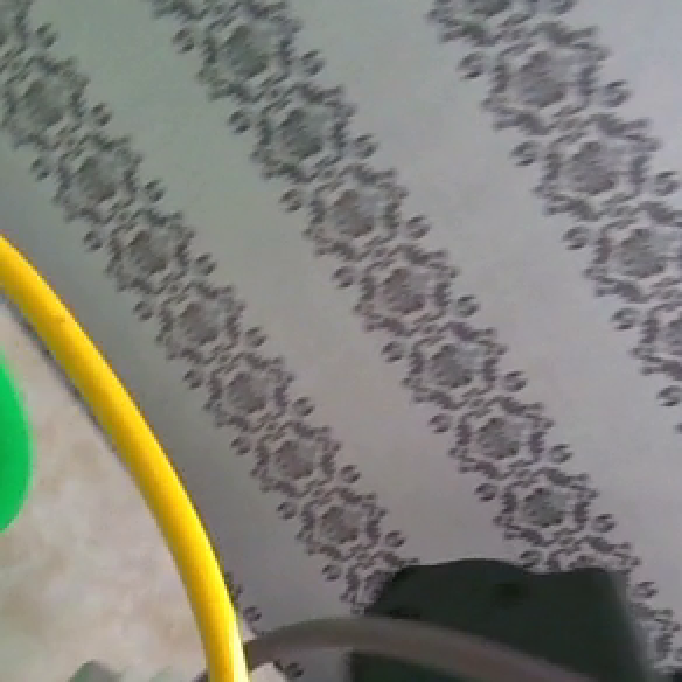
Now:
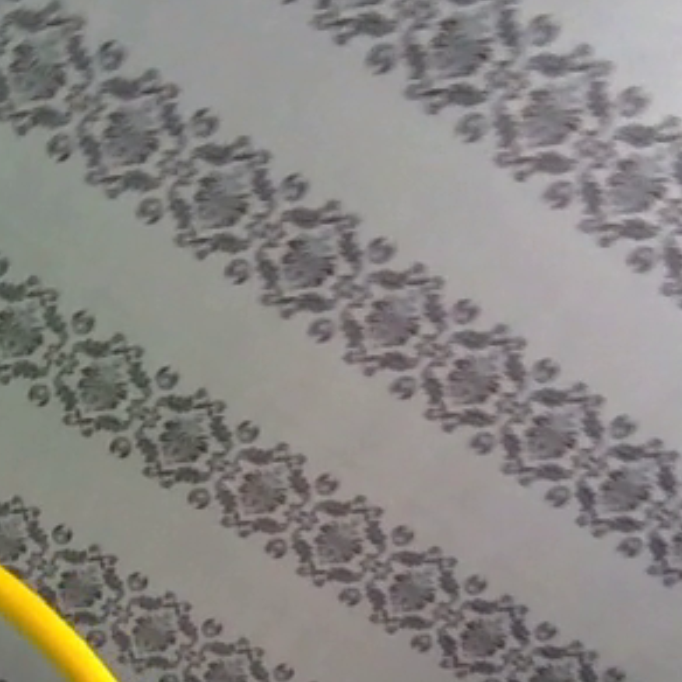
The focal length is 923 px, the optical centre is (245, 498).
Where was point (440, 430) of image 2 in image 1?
[542, 211]
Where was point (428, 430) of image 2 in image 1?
[531, 208]
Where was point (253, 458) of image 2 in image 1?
[359, 176]
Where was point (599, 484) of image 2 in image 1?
[668, 320]
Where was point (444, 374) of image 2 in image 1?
[570, 154]
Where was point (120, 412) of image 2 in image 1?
[254, 84]
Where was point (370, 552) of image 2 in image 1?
[429, 312]
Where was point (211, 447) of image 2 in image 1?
[324, 150]
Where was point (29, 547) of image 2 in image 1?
[118, 193]
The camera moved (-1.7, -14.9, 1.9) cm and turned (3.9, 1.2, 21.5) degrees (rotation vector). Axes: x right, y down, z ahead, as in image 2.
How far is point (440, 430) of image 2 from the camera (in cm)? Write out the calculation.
Match in image 1: (542, 211)
Lens distortion: small
Corrected for the turn = (542, 211) rotated by (-3.9, -1.2, -21.5) degrees = (404, 196)
Shift in y = 196 - 430 = -234 px
Pixels from centre = 196 - 498 = -302 px
Depth = (focal length * move down - pixels from centre * move ahead) / shift = (923 * (-14.9) - (-302) * 1.9) / (-234) = (-13752.7 - (-573.8)) / (-234) = -13178.9 / (-234) = 56.3 cm
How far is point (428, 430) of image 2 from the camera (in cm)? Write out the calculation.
Match in image 1: (531, 208)
Lens distortion: small
Corrected for the turn = (531, 208) rotated by (-3.9, -1.2, -21.5) degrees = (393, 197)
Shift in y = 197 - 430 = -233 px
Pixels from centre = 197 - 498 = -301 px
Depth = (focal length * move down - pixels from centre * move ahead) / shift = (923 * (-14.9) - (-301) * 1.9) / (-233) = (-13752.7 - (-571.9)) / (-233) = -13180.8 / (-233) = 56.6 cm
